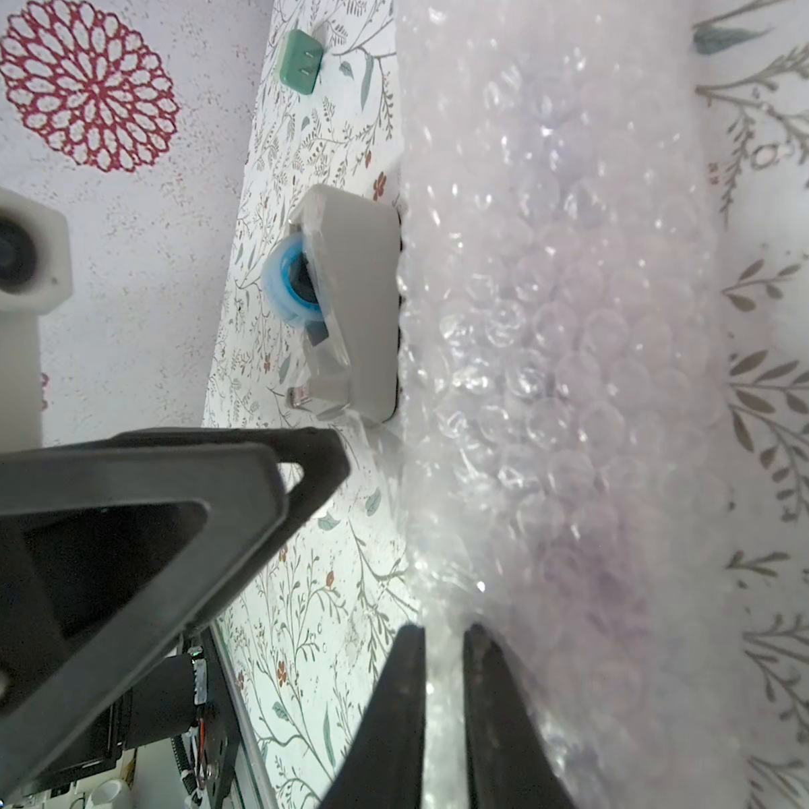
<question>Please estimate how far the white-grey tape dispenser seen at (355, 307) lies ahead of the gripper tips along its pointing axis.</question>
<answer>About 16.3 centimetres.</answer>
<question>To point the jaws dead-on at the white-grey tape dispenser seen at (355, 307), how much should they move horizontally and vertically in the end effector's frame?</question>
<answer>Shift 4.8 centimetres to the left and 2.3 centimetres up.</answer>
